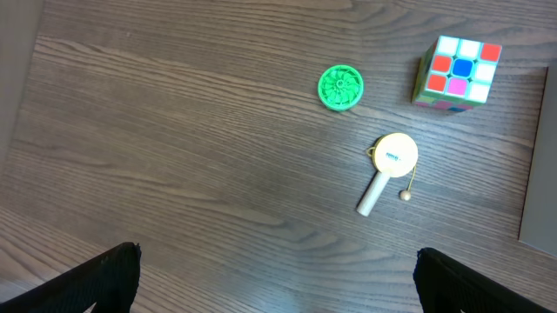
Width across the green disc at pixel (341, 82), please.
Roughly 5.1 cm.
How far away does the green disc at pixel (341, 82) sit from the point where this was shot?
The green disc at pixel (341, 82) sits about 32.3 cm away.
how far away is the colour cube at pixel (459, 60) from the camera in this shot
I'd say 26.7 cm.
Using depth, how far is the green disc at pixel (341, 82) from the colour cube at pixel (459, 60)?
Somewhere around 11.5 cm.
